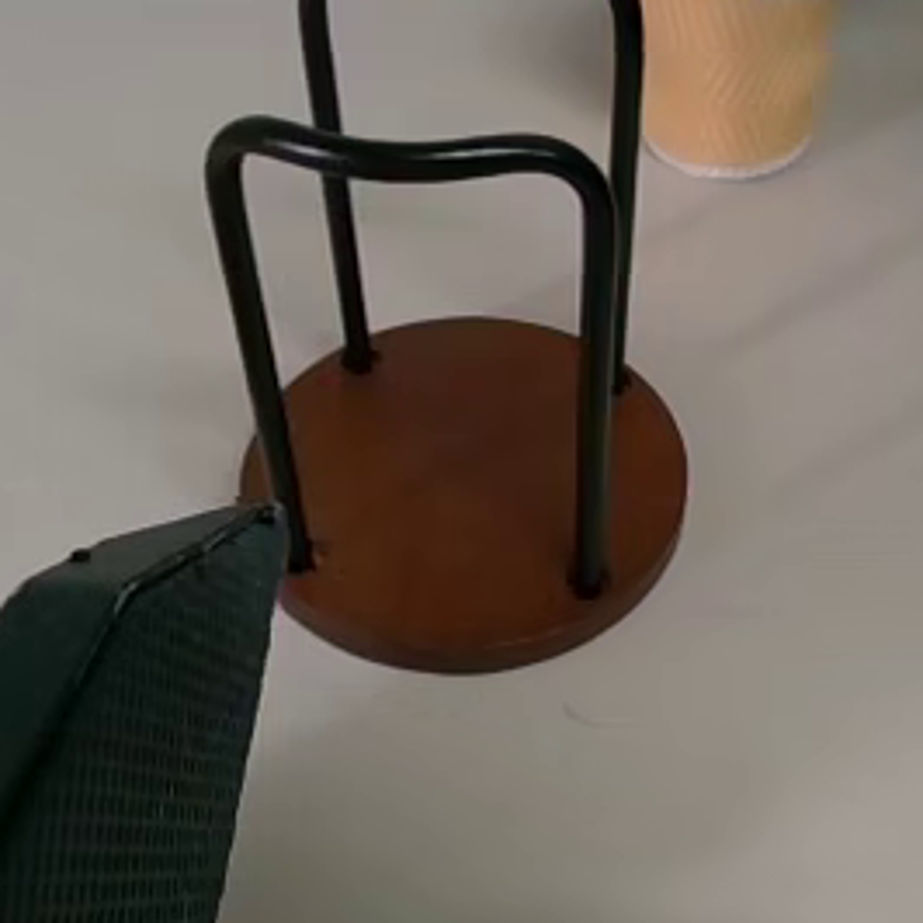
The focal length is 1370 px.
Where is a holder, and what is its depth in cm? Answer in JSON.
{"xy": [445, 563], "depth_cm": 30.1}
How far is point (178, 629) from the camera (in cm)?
8.1
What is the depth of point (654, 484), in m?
0.318
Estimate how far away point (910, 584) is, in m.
0.310
